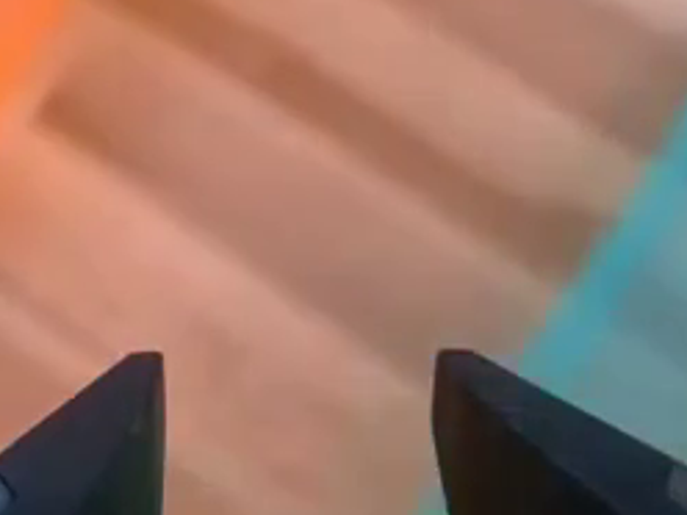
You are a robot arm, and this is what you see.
The surface at <403, 62> — depth?
Options: 40.5cm | 26.4cm
Answer: 26.4cm
Please report the distance between the lens and the surface at <270, 458>.
Options: 44.9cm | 8.4cm | 25.7cm | 14.7cm
Answer: 25.7cm
What's the range from the camera to the surface at <430, 42>?
Options: 52.1cm | 26.5cm | 37.1cm | 73.1cm
Answer: 26.5cm
Estimate the camera's range to the surface at <355, 350>.
Options: 12.8cm | 25.9cm
Answer: 25.9cm
What's the z-distance of the surface at <386, 358> from the camera?
Options: 25.9cm | 45.3cm
Answer: 25.9cm
Please estimate how far the surface at <270, 458> lies from the surface at <430, 42>.
Options: 24.5cm | 88.8cm | 46.6cm | 12.8cm
Answer: 12.8cm
Tell me the distance from the viewpoint to the surface at <342, 1>.
Options: 53.5cm | 26.6cm
Answer: 26.6cm
How far into the scene is the surface at <328, 350>, counting from the camera?
Options: 25.9cm | 14.4cm
Answer: 25.9cm
